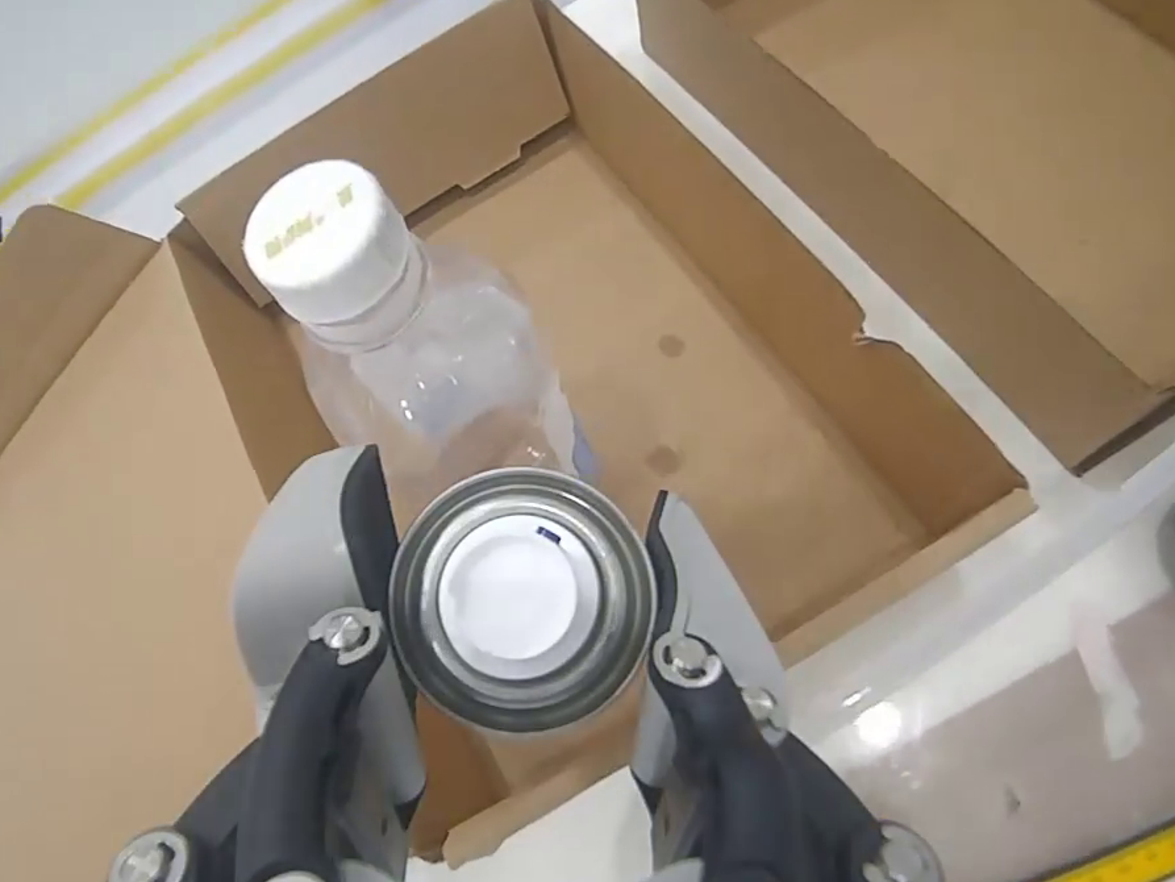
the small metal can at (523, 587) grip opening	4.5 centimetres.
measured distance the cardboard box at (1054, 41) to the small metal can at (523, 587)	41.3 centimetres.
